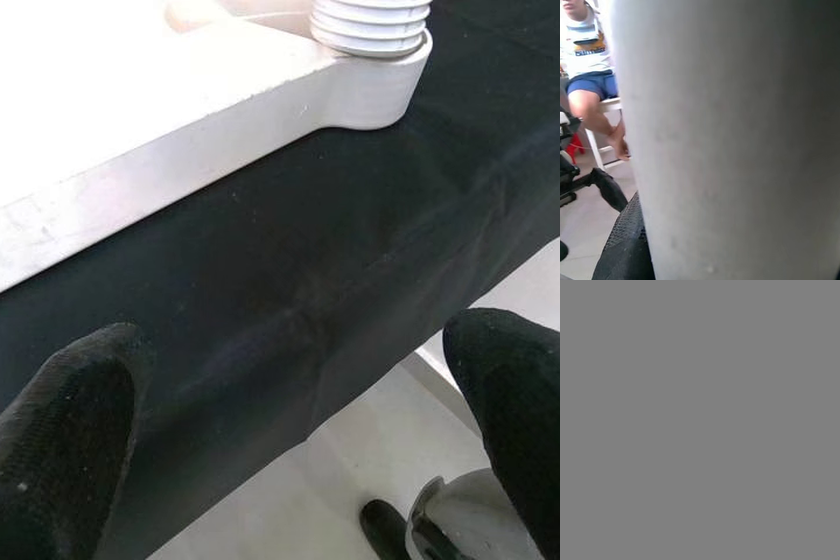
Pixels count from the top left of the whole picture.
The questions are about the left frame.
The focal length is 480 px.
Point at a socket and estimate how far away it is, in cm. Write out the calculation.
Pixel: (373, 46)
Edges: (310, 29), (425, 29)
Size in the image = 425 - 310 = 115 px
Actual size ≈ 5.2 cm
Depth = focal length · actual size / size in the image = 480 · 5.2 / 115 = 21.7 cm
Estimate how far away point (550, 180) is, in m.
0.25
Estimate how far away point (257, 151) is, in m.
0.21
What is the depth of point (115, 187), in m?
0.18
